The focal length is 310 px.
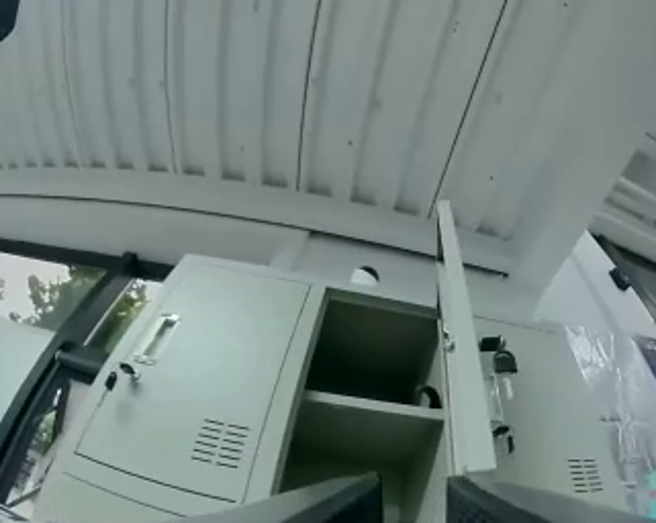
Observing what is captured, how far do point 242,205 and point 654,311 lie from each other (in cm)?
417.6

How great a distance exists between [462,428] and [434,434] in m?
0.38

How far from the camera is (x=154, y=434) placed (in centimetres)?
38.4

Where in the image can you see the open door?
(450, 346)

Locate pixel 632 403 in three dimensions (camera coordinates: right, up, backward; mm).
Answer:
(811, -361, -515)

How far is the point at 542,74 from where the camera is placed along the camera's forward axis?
115.1cm

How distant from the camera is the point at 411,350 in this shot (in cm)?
68.9

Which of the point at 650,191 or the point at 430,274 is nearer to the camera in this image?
the point at 430,274

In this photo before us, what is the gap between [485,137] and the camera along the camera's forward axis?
1.40 metres

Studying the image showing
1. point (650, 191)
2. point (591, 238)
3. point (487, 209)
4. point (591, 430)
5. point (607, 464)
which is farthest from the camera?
point (650, 191)

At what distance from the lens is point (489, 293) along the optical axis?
4.854 feet

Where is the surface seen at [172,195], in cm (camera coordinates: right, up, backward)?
(-86.3, 37.9, -172.2)

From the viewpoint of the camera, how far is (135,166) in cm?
185.7

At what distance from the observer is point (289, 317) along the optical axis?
1.901ft

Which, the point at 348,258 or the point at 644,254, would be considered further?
the point at 644,254

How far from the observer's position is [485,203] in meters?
1.58

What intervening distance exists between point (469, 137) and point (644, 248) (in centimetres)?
468.5

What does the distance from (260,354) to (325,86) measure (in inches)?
53.00
